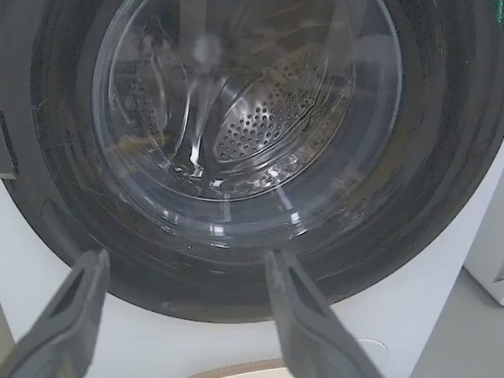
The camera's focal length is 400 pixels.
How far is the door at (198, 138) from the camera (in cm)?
37.5
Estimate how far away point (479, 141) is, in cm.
37.0
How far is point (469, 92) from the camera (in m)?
0.349
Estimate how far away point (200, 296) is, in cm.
47.1
